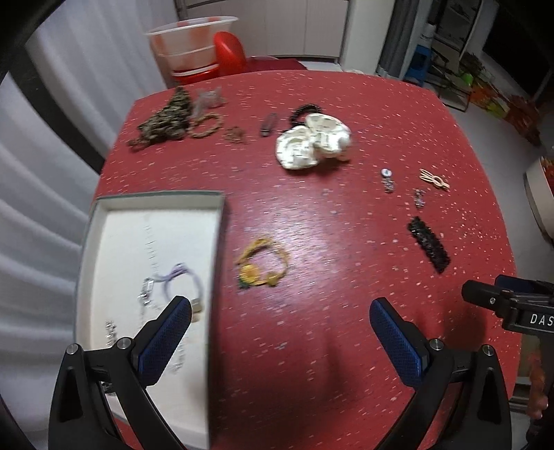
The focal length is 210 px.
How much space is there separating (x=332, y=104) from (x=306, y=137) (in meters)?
0.136

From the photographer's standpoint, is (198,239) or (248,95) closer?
(198,239)

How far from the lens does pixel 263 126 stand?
11.29 inches

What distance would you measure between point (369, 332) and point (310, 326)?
0.221ft

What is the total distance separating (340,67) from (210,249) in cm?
179.3

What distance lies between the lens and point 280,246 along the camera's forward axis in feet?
0.763

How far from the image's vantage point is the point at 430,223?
9.41 inches

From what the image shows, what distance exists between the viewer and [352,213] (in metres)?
0.245

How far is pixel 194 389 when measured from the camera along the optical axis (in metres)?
0.177

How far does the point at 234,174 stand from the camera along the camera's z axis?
264mm

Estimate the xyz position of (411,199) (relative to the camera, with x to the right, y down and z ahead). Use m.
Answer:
(0.183, -0.051, 0.250)

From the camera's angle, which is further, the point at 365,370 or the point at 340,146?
the point at 340,146

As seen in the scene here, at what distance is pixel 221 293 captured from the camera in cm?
21.7

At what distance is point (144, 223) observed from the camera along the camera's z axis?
0.790 feet

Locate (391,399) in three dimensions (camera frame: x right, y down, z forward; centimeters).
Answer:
(13.3, 19.2, 17.0)

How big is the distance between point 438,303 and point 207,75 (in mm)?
1224

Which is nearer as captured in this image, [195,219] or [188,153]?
[195,219]

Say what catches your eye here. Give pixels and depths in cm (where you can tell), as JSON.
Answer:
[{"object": "yellow bracelet", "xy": [261, 264]}, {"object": "black bead bracelet", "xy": [303, 110]}, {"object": "gold hair clip", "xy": [435, 178], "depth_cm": 25.9}, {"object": "white scrunchie", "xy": [313, 141], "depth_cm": 22.8}, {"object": "red table", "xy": [346, 346], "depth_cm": 19.6}, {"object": "clear tub", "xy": [190, 48]}]
